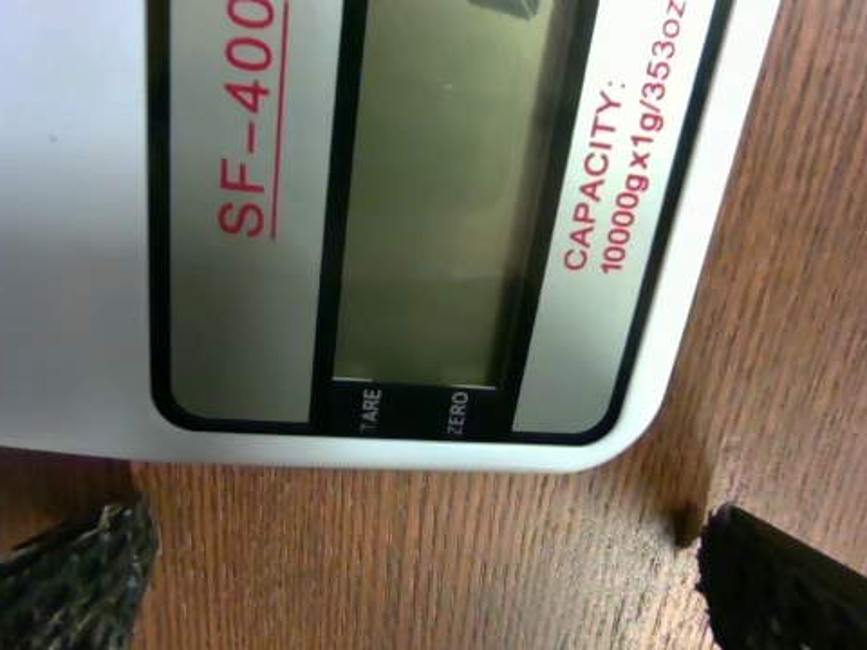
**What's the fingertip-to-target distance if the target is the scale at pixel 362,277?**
5.1 centimetres

